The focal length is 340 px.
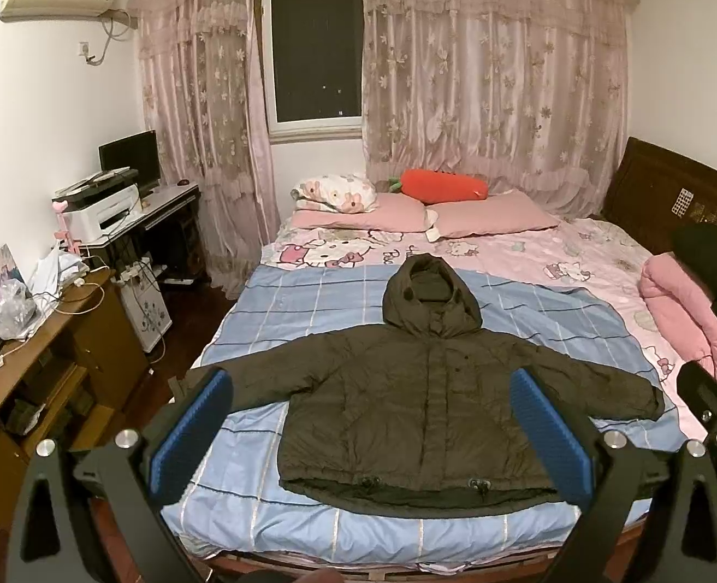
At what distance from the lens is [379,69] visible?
4.860 feet

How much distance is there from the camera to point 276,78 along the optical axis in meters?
1.664

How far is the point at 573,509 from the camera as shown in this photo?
0.459 meters

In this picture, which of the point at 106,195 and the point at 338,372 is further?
the point at 106,195

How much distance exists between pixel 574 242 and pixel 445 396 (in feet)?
3.936

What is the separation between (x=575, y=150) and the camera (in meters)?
1.584

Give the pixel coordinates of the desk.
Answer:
(43, 363)

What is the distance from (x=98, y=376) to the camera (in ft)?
3.667

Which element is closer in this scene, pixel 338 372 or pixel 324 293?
pixel 338 372

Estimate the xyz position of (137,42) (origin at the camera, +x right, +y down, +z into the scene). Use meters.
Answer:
(-1.462, -1.565, 1.351)

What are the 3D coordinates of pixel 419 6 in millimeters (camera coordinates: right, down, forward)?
(302, -1467, 1251)

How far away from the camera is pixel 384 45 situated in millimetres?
1401

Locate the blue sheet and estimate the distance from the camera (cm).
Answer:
[283, 319], 105.3 cm

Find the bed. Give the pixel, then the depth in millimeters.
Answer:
(261, 526), 493 millimeters

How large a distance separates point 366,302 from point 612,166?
74.10 inches

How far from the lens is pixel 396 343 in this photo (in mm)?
895

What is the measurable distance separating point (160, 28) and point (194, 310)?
185.7 centimetres

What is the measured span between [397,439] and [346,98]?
1777mm

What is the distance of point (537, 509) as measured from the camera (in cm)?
47.9
